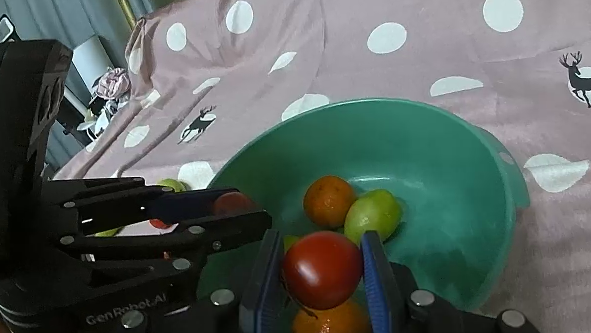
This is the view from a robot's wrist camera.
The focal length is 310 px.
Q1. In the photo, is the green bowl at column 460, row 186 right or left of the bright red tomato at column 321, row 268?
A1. right

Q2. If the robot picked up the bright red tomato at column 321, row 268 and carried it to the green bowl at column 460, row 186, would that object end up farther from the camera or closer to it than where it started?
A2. farther

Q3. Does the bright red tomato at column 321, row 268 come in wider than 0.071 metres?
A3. No

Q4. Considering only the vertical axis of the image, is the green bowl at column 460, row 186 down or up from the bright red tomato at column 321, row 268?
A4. up

